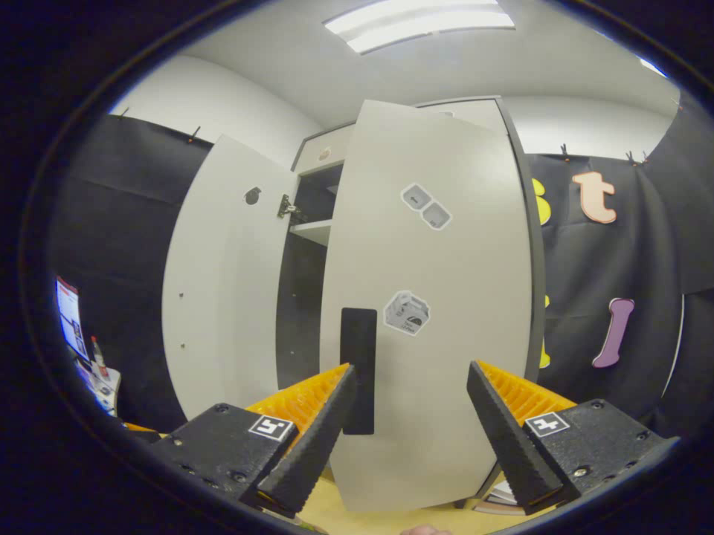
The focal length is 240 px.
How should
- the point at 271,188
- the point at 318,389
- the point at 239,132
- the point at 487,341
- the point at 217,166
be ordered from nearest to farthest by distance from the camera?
the point at 318,389
the point at 487,341
the point at 217,166
the point at 271,188
the point at 239,132

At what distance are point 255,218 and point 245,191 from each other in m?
0.07

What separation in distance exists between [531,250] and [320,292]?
515mm

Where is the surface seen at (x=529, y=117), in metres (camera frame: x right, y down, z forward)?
(0.852, -0.948, 0.767)

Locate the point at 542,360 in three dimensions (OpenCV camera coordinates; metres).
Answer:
(0.584, 0.348, 0.540)

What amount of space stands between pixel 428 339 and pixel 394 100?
2129 millimetres

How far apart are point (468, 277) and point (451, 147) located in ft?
0.71

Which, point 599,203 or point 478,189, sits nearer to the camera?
point 478,189

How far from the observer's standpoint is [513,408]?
7.1cm

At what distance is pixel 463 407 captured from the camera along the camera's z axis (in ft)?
0.76

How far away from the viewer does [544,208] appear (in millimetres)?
640

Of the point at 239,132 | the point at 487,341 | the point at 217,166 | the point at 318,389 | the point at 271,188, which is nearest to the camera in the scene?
the point at 318,389

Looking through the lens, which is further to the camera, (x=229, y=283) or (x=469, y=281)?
(x=229, y=283)

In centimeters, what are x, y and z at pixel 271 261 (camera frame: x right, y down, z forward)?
(-19.1, -1.6, 50.3)

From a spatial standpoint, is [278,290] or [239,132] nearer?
[278,290]

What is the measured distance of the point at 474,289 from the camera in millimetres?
257

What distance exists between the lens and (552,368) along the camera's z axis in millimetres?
512

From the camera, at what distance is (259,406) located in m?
0.09

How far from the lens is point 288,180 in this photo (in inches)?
20.55

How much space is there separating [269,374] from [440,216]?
50.7 centimetres

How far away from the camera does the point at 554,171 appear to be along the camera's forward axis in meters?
0.64

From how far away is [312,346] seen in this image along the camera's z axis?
23.65 inches

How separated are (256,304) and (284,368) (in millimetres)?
195
